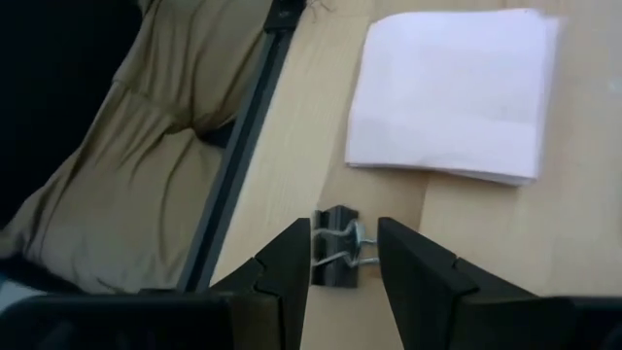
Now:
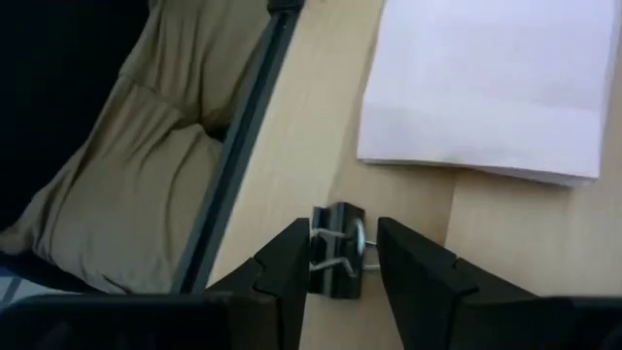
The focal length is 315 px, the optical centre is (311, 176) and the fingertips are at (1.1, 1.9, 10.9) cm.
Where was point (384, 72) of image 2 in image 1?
[368, 88]
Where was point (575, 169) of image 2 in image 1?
[519, 171]
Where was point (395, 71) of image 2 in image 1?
[377, 88]
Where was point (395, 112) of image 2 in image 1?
[377, 123]
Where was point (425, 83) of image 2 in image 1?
[402, 98]
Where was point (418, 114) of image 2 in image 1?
[397, 125]
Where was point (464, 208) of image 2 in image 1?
[433, 206]
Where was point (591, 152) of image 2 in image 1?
[529, 156]
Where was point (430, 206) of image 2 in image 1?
[405, 205]
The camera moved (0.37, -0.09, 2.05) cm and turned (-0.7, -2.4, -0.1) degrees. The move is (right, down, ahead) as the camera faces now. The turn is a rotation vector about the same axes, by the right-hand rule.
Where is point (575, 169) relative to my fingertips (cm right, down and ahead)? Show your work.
Match in image 1: (519, 171)
Lens distortion: small
Corrected for the turn = (519, 171) rotated by (0.7, 2.4, 0.1) degrees = (539, 167)
Parallax in x = 539 - 575 = -36 px
Pixels from centre = 539 - 311 = 228 px
Depth = (focal length × move right - pixels from centre × move ahead) / parallax = (315 × 0.37 - 228 × 2.05) / (-36) = (116.55 - 467.4) / (-36) = -350.85 / (-36) = 9.7 cm
Right of the camera ≈ 8.3 cm
Down from the camera ≈ -0.2 cm
From the fingertips = (right, down, depth) - fingertips = (8.3, -0.2, 9.7) - (1.1, 1.9, 10.9) = (7.2, -2.1, -1.2) cm
Between the fingers? no
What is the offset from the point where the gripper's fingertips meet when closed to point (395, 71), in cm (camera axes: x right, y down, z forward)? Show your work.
Match in image 1: (377, 88)
Lens distortion: small
Corrected for the turn = (377, 88) rotated by (0.7, 2.4, 0.1) degrees = (391, 83)
Parallax in y = 83 - 71 = 12 px
Pixels from centre = 83 - 176 = -93 px
Depth = (focal length × move down - pixels from centre × move ahead) / parallax = (315 × (-0.09) - (-93) × 2.05) / 12 = (-28.35 - (-190.65)) / 12 = 162.3 / 12 = 13.5 cm
Right of the camera = (x - centre x) × depth / focal length = (395 - 311) × 13.5 / 315 = 3.6 cm
Down from the camera = (y - centre y) × depth / focal length = (71 - 176) × 13.5 / 315 = -4.5 cm
From the fingertips = (right, down, depth) - fingertips = (3.6, -4.5, 13.5) - (1.1, 1.9, 10.9) = (2.5, -6.4, 2.6) cm
Between the fingers? no
